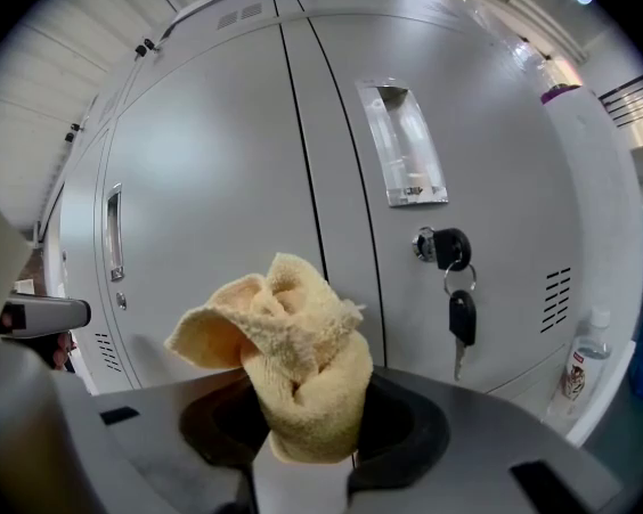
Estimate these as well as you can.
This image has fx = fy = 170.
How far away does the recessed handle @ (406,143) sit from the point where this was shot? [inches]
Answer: The recessed handle @ (406,143) sits about 3.9 in away.
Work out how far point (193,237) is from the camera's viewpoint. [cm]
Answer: I'd say 10.9 cm.
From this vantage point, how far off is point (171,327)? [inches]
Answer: It's 4.4 in away.
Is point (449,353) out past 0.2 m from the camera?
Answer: nope
